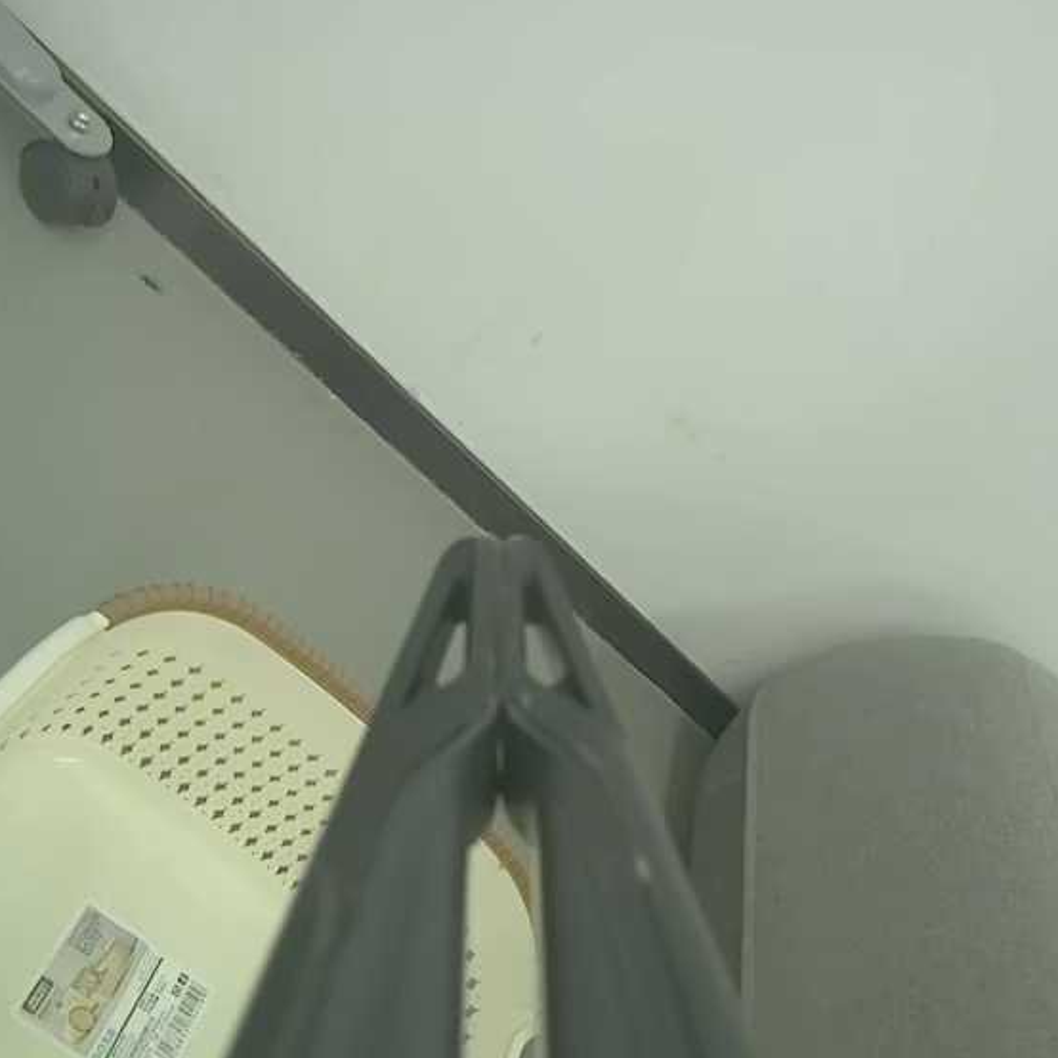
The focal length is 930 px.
the small printed label seen at (111,1003) overall length = 84 millimetres.
the small printed label seen at (111,1003) distance from lens = 462 millimetres.
